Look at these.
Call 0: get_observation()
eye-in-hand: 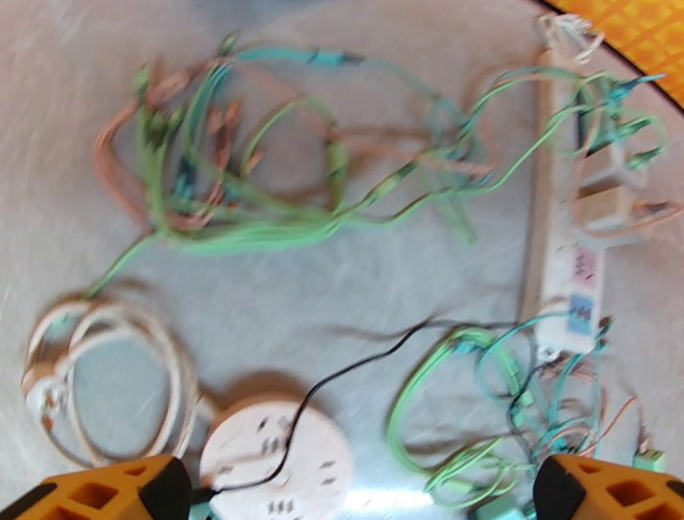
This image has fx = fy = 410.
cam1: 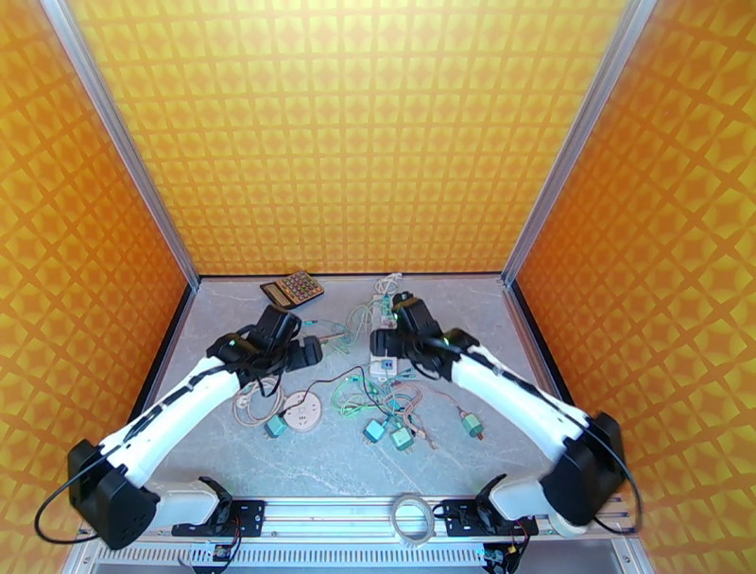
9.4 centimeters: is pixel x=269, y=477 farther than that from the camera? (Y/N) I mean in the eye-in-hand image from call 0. Y.
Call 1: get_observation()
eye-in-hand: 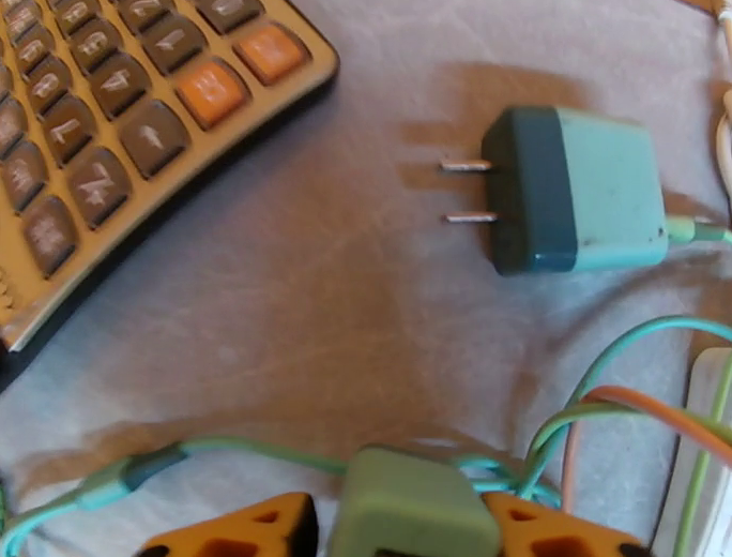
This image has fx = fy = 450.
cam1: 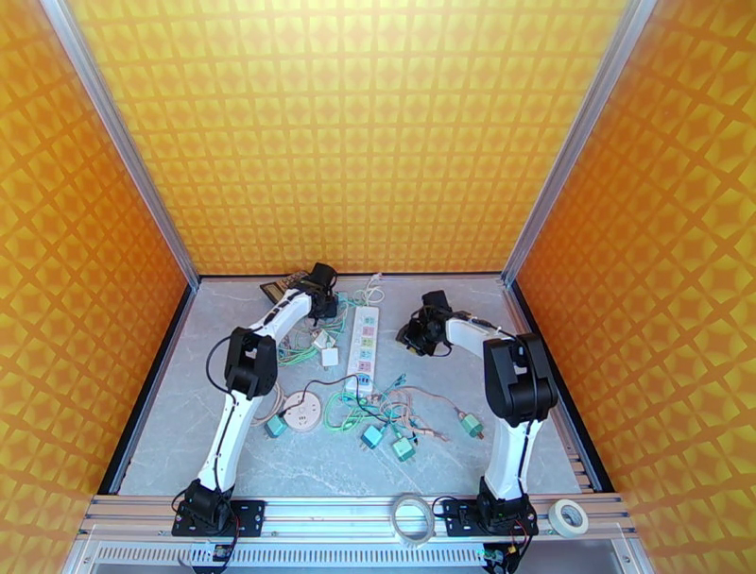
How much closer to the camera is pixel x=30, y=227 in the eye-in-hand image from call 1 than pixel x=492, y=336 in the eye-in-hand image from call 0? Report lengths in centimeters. 21.4 centimeters.
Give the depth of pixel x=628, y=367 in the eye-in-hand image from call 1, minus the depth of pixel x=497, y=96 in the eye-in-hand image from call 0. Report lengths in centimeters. -21.9 centimeters.
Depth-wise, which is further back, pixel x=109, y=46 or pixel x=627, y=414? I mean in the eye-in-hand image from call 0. Pixel x=627, y=414.
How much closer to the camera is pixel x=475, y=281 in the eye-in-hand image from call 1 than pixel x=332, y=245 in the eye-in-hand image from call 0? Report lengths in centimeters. 16.3 centimeters.
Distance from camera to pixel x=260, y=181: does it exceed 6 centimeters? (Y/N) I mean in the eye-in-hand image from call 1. Y.
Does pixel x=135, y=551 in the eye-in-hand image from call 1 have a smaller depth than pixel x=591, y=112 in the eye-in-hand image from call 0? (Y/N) Y.
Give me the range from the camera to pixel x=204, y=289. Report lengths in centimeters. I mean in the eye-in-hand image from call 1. 11.8 centimeters.
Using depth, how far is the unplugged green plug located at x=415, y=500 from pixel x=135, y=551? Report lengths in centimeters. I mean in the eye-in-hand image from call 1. 11.4 centimeters.
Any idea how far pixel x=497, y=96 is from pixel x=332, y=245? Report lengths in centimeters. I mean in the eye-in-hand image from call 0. 21.8 centimeters.
